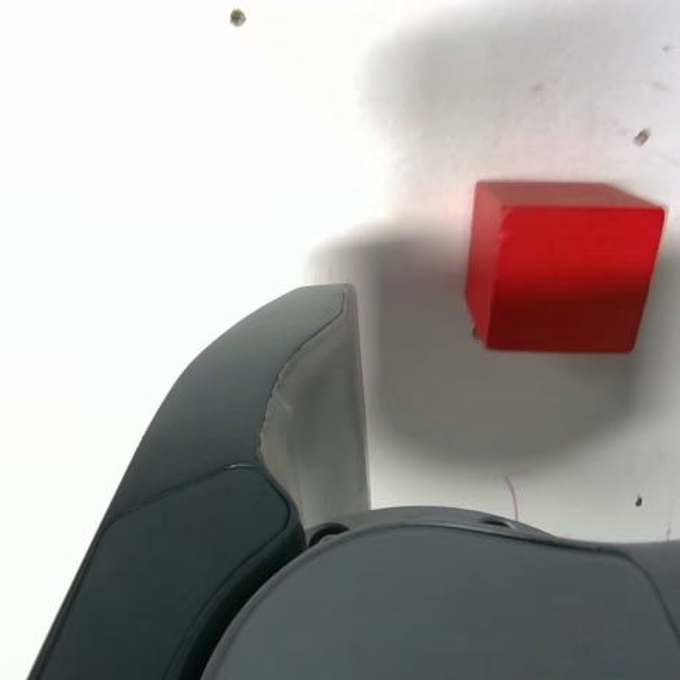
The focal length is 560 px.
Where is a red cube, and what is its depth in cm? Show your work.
Pixel: (563, 254)
Opposite edges: (469, 262), (651, 272)
Apparent size = sqrt((651 - 469)^2 + (272 - 262)^2) = 182 px
Actual size ≈ 5.0 cm
Distance from the camera = focal length * actual size / apparent size = 560 * 5.0 / 182 = 15.4 cm
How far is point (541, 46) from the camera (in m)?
0.154
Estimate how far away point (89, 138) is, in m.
0.170
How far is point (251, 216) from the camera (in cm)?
17.8
